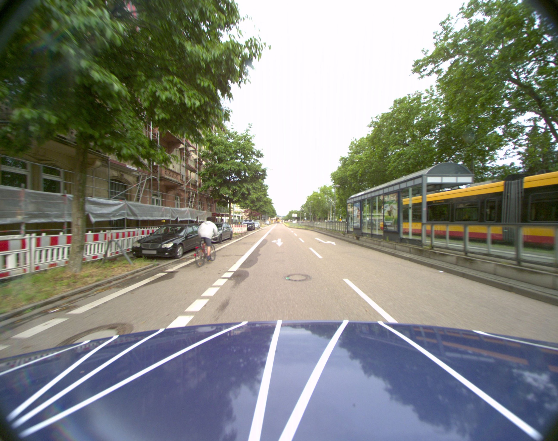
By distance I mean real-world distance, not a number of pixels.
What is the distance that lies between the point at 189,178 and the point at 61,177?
37.6 feet

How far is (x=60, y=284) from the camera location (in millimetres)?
4590

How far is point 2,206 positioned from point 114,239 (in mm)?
2812

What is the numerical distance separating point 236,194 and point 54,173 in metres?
12.3

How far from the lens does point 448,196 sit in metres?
12.7

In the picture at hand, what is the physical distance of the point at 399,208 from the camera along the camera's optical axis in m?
8.62

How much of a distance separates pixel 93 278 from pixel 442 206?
71.1ft

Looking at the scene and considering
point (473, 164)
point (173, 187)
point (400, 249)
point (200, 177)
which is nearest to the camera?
point (400, 249)

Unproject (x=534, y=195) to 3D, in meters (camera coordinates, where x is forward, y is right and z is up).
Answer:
(8.48, 11.01, 1.19)

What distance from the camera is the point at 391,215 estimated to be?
30.3 feet

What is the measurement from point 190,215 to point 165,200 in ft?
7.15

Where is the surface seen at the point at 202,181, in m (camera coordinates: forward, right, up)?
(21.64, -8.53, 4.53)

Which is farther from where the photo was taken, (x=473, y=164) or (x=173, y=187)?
(x=473, y=164)

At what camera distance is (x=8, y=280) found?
4.56m

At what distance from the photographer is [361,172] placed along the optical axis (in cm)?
2617

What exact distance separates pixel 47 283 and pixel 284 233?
64.0ft

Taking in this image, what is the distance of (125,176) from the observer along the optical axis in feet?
37.9

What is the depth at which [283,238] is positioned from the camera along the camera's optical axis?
1763 cm

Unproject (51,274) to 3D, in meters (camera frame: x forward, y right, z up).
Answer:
(4.95, -5.77, -1.30)

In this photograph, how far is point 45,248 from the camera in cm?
524

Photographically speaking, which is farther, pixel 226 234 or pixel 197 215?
pixel 197 215

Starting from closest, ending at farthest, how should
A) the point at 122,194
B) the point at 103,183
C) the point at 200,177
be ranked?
the point at 103,183 < the point at 122,194 < the point at 200,177

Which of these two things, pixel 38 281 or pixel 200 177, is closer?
pixel 38 281
